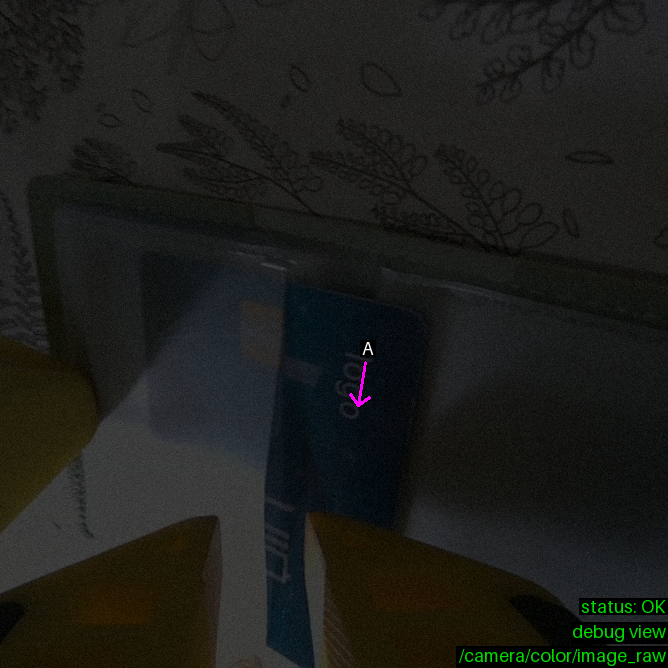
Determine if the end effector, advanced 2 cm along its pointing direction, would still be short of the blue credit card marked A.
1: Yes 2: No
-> 2: No
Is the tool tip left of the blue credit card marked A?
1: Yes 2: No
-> 1: Yes
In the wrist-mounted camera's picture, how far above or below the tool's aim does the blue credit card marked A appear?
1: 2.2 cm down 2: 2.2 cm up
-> 2: 2.2 cm up
